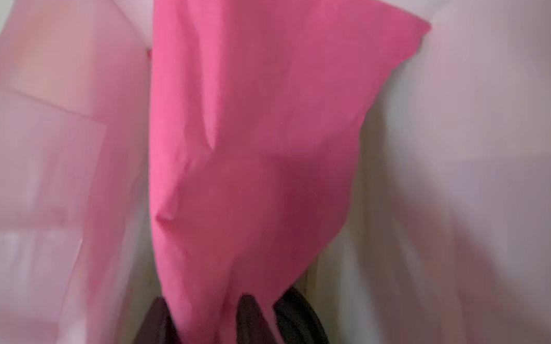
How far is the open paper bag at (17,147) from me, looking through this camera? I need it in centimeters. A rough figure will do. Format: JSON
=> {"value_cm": 9}
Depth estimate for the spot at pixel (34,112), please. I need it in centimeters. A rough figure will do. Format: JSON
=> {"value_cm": 9}
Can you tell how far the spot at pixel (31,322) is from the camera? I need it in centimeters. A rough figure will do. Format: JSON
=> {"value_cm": 10}
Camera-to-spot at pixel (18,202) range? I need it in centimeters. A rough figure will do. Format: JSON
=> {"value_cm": 9}
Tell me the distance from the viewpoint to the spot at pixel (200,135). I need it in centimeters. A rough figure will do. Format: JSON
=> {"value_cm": 9}
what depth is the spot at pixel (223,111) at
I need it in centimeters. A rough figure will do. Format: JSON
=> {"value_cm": 9}
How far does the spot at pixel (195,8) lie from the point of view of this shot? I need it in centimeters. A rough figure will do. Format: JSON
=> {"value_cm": 8}
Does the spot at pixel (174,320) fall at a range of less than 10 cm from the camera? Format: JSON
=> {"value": true}
